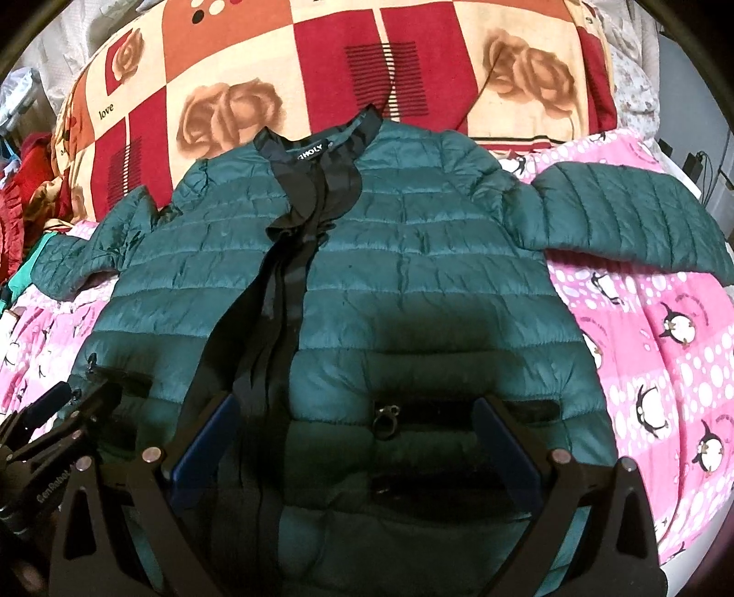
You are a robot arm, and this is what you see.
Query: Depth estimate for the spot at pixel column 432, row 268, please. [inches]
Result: Approximately 7.9 inches.
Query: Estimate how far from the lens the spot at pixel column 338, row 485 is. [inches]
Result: Approximately 4.7 inches.
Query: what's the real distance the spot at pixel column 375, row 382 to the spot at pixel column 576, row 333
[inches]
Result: Approximately 5.6 inches.
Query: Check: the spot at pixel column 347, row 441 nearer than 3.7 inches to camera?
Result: No.
